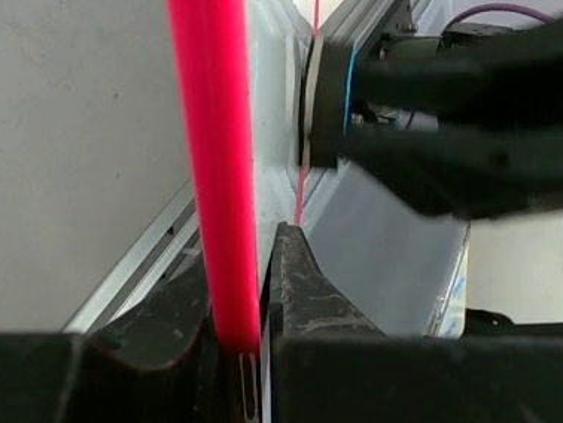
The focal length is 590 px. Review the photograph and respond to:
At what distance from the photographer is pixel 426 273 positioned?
0.842m

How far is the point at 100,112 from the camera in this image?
0.264 meters

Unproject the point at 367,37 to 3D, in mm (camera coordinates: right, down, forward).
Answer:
(78, -157, 521)

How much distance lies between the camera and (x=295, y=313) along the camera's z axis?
89 mm

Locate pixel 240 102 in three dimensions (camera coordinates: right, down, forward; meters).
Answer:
(-0.004, -0.012, 0.061)

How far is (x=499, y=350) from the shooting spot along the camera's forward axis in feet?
0.112

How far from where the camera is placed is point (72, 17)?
242 millimetres

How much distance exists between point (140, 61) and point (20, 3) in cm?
7.1

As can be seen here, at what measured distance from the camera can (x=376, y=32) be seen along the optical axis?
53.6 centimetres

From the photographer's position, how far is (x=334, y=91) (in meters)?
0.243

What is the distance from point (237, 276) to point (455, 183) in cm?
19.7

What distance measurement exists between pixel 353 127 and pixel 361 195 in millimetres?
324

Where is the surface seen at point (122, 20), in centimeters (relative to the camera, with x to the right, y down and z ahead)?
(-7.4, -9.0, 26.8)

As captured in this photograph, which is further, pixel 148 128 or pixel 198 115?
pixel 148 128

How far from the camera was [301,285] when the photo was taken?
0.103 metres

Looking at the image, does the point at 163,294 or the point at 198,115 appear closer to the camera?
the point at 198,115

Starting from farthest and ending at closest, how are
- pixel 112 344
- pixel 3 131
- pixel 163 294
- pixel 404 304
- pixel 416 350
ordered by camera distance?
1. pixel 404 304
2. pixel 3 131
3. pixel 163 294
4. pixel 112 344
5. pixel 416 350

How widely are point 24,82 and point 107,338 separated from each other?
0.181 m

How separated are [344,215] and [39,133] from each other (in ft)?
1.134

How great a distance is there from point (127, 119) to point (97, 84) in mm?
25

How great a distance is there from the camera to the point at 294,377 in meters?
0.034

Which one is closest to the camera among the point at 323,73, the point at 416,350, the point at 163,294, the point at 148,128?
the point at 416,350
